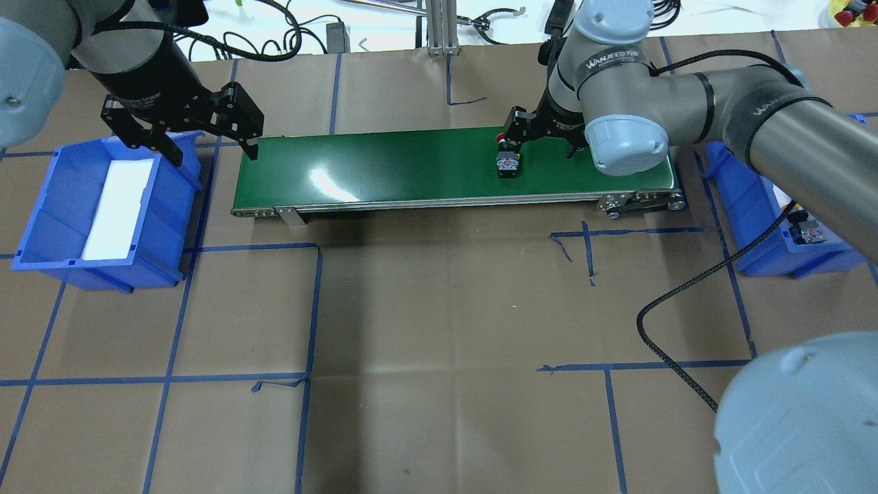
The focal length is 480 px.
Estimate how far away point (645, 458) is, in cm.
71.8
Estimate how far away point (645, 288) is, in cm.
82.8
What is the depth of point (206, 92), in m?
0.485
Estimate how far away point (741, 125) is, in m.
0.456
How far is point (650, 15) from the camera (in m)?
0.495
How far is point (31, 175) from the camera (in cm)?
98.3
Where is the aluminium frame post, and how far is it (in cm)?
(441, 15), 97.5 cm
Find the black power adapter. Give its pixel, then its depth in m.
(337, 36), 1.212 m
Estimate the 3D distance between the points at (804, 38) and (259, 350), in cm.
128.5
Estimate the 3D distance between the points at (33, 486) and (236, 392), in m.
0.328
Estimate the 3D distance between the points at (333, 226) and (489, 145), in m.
0.329
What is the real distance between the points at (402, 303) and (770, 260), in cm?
60.2
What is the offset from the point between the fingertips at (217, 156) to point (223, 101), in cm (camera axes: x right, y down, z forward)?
4.7, -3.8, -8.8
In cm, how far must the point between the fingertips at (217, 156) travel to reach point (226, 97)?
11.8
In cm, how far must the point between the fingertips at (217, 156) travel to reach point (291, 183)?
29.8
